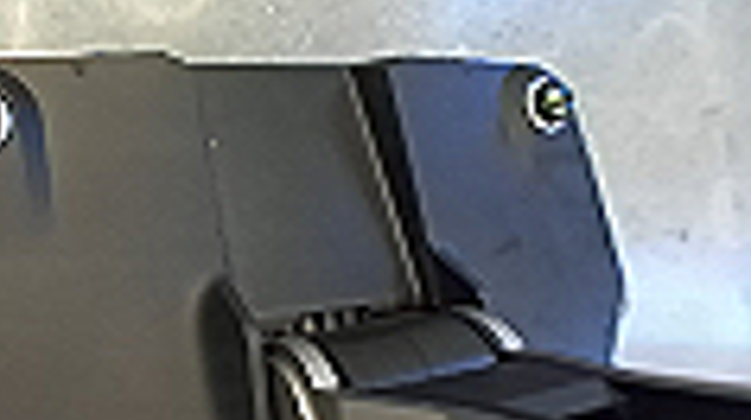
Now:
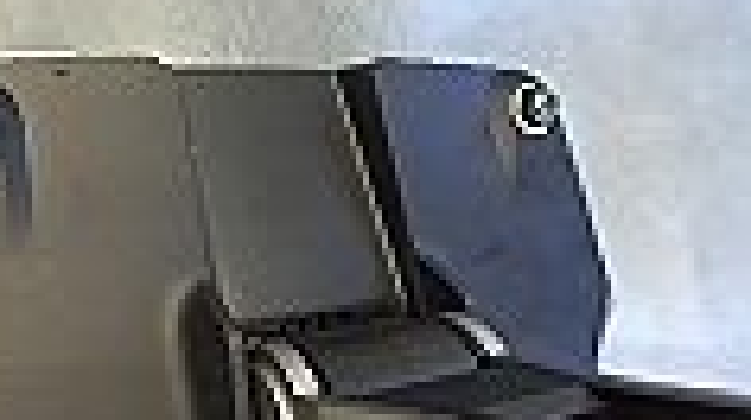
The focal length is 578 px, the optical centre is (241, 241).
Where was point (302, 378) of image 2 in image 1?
[321, 373]
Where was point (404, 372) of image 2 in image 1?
[422, 366]
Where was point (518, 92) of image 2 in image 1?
[532, 86]
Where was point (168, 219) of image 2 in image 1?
[185, 215]
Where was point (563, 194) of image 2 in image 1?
[576, 187]
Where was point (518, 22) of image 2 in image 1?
[530, 17]
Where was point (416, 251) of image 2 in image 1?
[429, 243]
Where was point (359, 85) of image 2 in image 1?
[372, 79]
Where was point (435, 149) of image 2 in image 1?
[449, 145]
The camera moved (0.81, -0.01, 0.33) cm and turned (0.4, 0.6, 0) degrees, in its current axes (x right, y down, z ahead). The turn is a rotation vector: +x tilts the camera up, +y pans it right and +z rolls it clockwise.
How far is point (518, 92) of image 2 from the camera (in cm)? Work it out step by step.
In image 1: (532, 86)
Lens distortion: small
With the camera's turn undone = (532, 86) rotated by (-0.4, -0.6, 0) degrees = (524, 91)
Parallax in x = 524 - 518 = 6 px, too small to triangulate
Depth by eye ≈ 58.8 cm
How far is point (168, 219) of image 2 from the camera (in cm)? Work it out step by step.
In image 1: (185, 215)
Lens distortion: small
With the camera's turn undone = (185, 215) rotated by (-0.4, -0.6, 0) degrees = (179, 219)
Parallax in x = 179 - 168 = 11 px
Pixels from centre = 179 - 241 = -62 px
Depth = (focal length * move right - pixels from centre * move ahead) / parallax = (578 * 0.81 - (-62) * 0.33) / 11 = (468.18 - (-20.46)) / 11 = 488.64 / 11 = 44.4 cm
